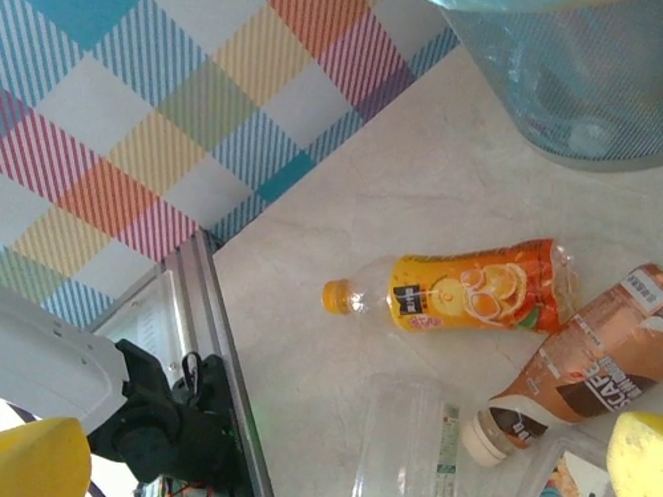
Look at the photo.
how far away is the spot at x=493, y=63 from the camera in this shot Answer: That's 380 mm.
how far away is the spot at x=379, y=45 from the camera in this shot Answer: That's 638 mm.
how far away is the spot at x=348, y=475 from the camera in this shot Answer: That's 414 mm.
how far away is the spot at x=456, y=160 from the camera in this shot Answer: That's 513 mm.
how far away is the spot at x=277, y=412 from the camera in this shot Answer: That's 488 mm.
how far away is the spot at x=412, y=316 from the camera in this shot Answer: That's 397 mm.
